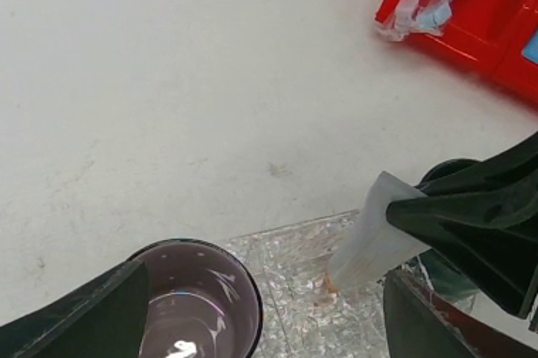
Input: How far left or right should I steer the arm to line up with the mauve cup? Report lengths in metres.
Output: left by 0.050 metres
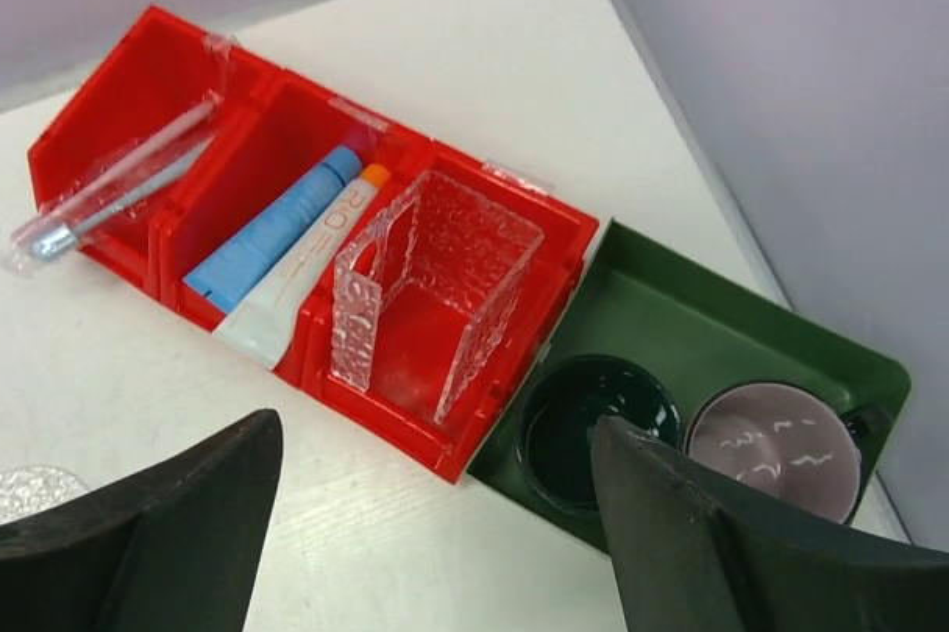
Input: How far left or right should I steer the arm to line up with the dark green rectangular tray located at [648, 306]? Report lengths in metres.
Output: right by 0.146 metres
